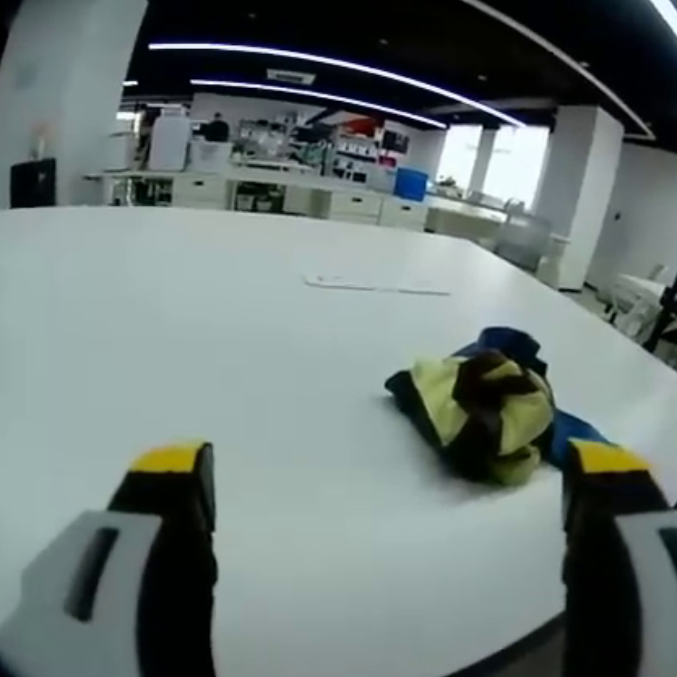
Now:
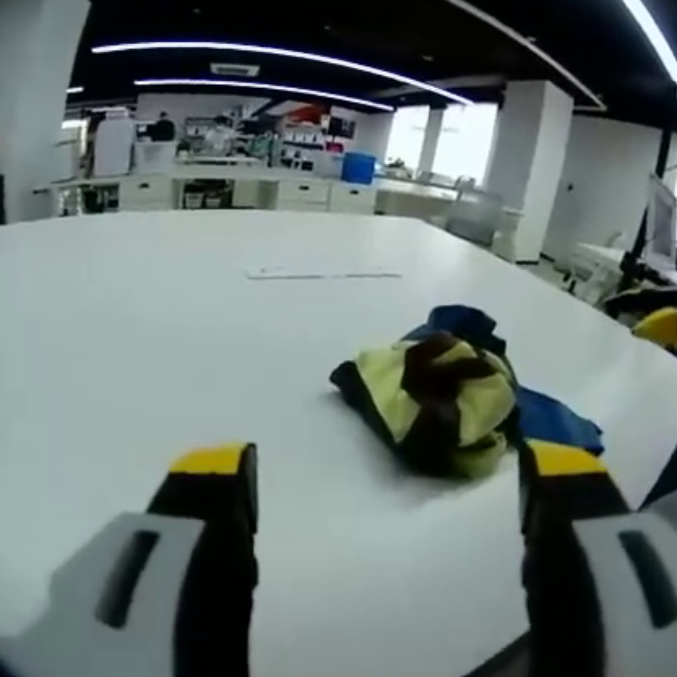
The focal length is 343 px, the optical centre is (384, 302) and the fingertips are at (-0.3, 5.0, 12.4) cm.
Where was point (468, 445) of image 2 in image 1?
[507, 454]
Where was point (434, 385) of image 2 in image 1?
[482, 397]
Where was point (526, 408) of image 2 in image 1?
[560, 427]
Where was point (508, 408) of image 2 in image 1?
[546, 424]
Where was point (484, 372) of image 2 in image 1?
[526, 389]
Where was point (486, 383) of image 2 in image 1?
[527, 400]
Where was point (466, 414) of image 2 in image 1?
[508, 426]
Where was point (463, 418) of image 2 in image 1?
[505, 429]
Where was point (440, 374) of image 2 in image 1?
[489, 388]
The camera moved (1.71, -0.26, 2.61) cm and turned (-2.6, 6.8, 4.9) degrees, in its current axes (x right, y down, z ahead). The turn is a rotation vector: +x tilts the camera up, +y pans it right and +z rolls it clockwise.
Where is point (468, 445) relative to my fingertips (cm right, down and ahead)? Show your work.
Match in image 1: (507, 454)
Lens distortion: too large to triangulate
Estimated depth ~ 25.2 cm
Right of the camera ~ 6.7 cm
Down from the camera ~ 11.5 cm
Offset = (right, down, depth) - fingertips = (6.7, 11.5, 25.2) - (-0.3, 5.0, 12.4) = (7.0, 6.5, 12.8) cm
Between the fingers? no
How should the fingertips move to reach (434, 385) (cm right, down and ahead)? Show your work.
Match in image 1: (482, 397)
Lens distortion: too large to triangulate
Estimated depth ~ 27.1 cm
Right of the camera ~ 4.1 cm
Down from the camera ~ 6.8 cm
Offset = (right, down, depth) - fingertips = (4.1, 6.8, 27.1) - (-0.3, 5.0, 12.4) = (4.4, 1.8, 14.7) cm
Between the fingers? no
